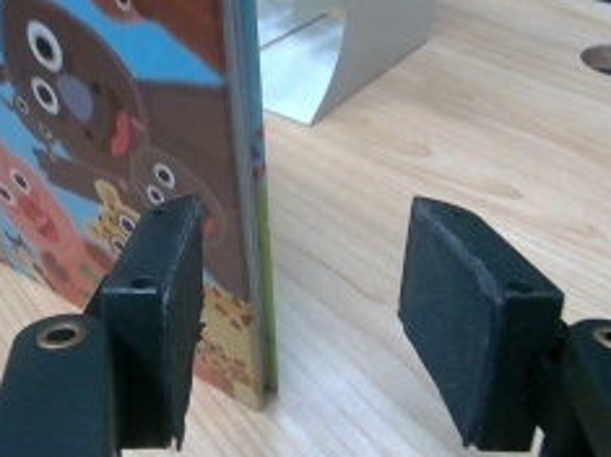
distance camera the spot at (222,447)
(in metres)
0.179
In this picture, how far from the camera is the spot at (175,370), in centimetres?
7.7
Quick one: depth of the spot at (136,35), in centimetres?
9.7
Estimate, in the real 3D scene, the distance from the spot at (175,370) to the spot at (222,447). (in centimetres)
11.4
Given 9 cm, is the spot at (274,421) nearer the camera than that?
no
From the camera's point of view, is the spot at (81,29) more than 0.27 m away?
no
